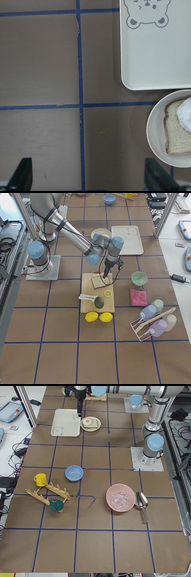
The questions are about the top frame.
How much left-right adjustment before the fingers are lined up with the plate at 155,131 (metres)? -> 0.20 metres to the right.
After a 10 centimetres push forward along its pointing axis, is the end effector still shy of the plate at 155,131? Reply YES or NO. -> YES.
